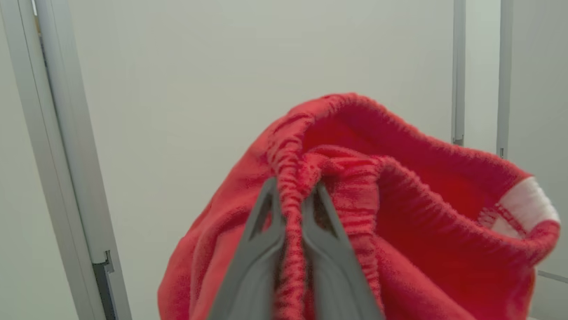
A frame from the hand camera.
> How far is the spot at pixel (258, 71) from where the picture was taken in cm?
The camera sees the spot at pixel (258, 71) at a depth of 58.8 centimetres.
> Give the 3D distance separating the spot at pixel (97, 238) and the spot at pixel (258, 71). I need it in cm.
The direct distance between the spot at pixel (97, 238) and the spot at pixel (258, 71) works out to 35.1 centimetres.
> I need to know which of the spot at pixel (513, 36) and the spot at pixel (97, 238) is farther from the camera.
Between the spot at pixel (97, 238) and the spot at pixel (513, 36), the one that lies farther from the camera is the spot at pixel (513, 36).
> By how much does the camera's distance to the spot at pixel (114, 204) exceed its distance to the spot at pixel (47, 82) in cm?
Along the optical axis, the spot at pixel (114, 204) is offset behind the spot at pixel (47, 82) by 6.5 centimetres.
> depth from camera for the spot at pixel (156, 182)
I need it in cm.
The camera is separated from the spot at pixel (156, 182) by 51.8 centimetres.
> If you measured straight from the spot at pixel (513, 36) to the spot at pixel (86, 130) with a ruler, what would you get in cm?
The estimated distance from the spot at pixel (86, 130) to the spot at pixel (513, 36) is 84.1 centimetres.
